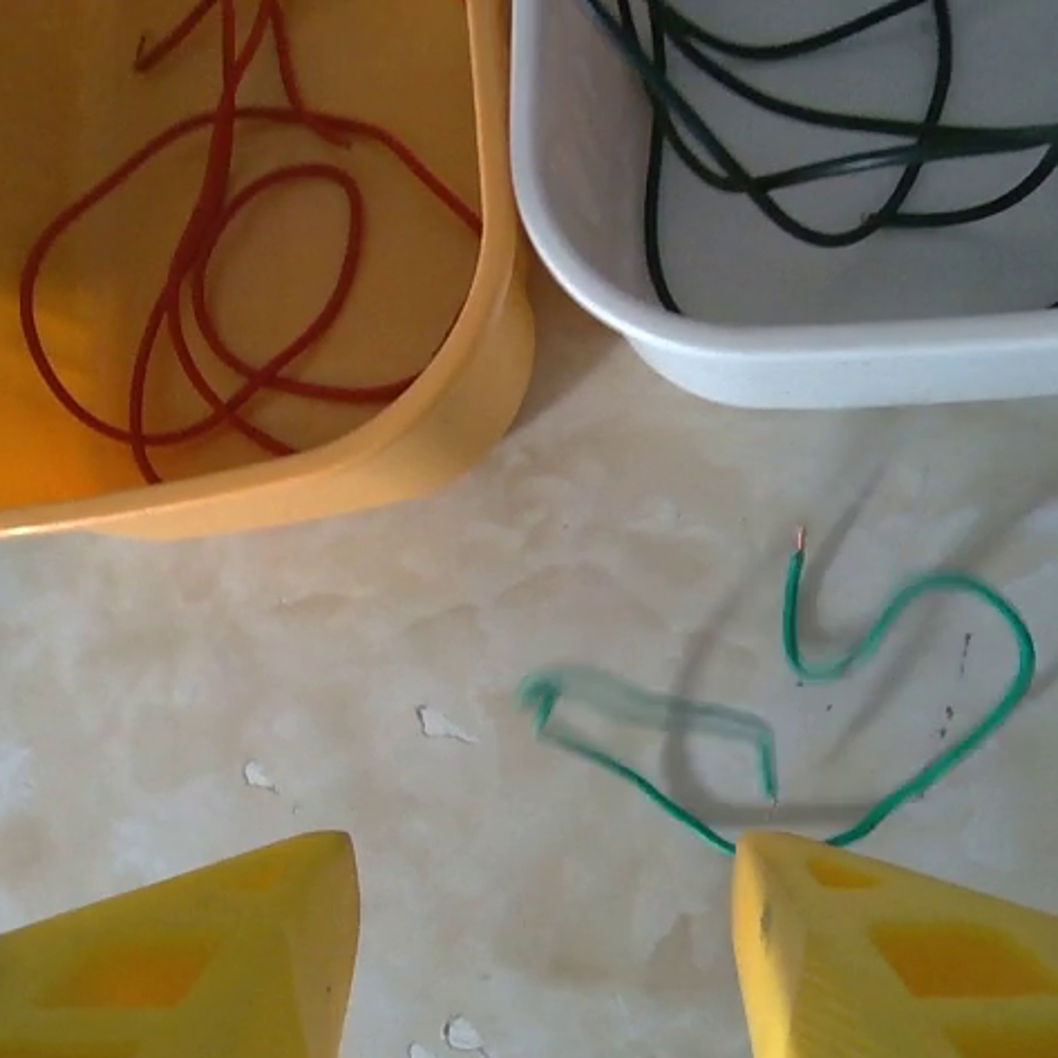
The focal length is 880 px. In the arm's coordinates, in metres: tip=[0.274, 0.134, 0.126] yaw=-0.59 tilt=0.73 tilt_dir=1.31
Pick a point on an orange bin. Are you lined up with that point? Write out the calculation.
Orange bin: pixel (10, 104)
Where the gripper would land if lowered vertically: (678, 808)
Gap right in the image ≈ -0.183 m
Gap up in the image ≈ 0.198 m
Image right, in the arm's axes = (cos(yaw), sin(yaw)) = (cos(-0.59), sin(-0.59)) = (0.831, -0.556)
Image up, in the arm's axes = (-sin(yaw), cos(yaw)) = (0.556, 0.831)
Move = gap right × image right + gap up × image up = -0.183 × (0.831, -0.556) + 0.198 × (0.556, 0.831) = (-0.042, 0.266) m
Goal = tip + move = (0.274, 0.134) + (-0.042, 0.266) = (0.232, 0.400) m
Length of the move = √((-0.042)² + 0.266²) = 0.269 m
Lined up (within 0.02 m)? 0.269 ≥ 0.02, so no
